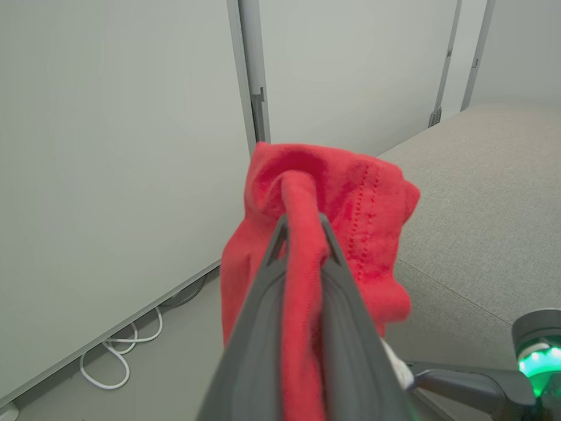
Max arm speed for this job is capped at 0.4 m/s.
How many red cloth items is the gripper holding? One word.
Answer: One
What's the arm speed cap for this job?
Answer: The arm speed is capped at 0.4 m/s.
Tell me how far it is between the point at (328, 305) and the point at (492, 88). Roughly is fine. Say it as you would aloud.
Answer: One hundred fifty-nine centimetres.
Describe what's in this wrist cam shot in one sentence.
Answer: A gripper holds a bunched red cloth in front of light panels, with a grey surface, a white cable and part of a dark device with a green light also in view.
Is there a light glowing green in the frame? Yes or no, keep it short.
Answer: Yes, at the lower right.
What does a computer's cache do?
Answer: It keeps frequently used data close at hand so it can be fetched faster.
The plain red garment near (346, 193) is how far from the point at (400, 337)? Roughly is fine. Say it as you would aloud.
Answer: Forty-three centimetres.
